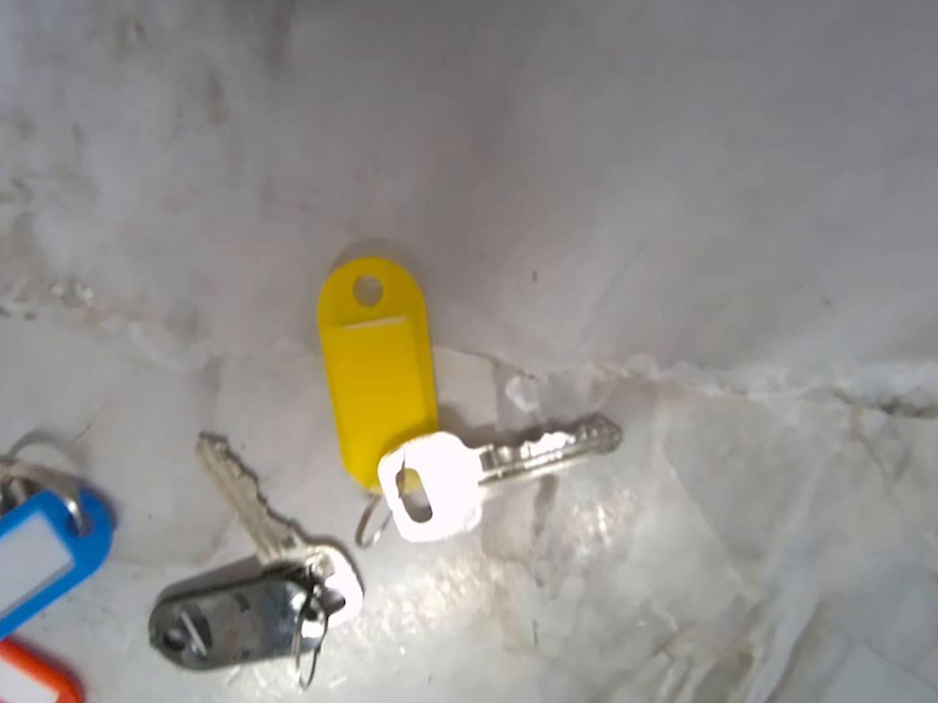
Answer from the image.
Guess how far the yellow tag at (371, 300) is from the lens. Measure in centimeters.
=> approximately 11.6 cm
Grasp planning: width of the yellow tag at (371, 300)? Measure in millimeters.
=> approximately 22 mm
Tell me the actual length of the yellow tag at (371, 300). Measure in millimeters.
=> approximately 38 mm
